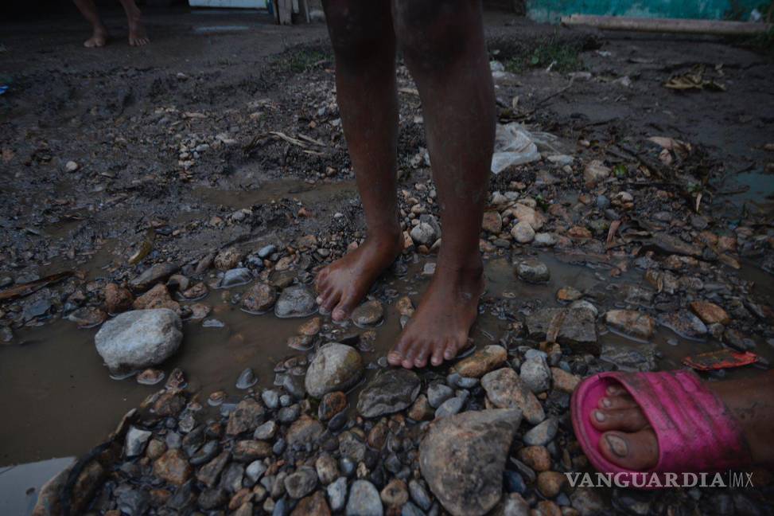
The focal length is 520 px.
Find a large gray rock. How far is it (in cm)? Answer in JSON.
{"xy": [139, 338], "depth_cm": 60.4}
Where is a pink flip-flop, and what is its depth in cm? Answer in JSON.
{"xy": [671, 423], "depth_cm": 47.6}
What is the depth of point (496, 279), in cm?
73.7
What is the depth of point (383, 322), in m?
0.678
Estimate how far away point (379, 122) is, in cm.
63.7
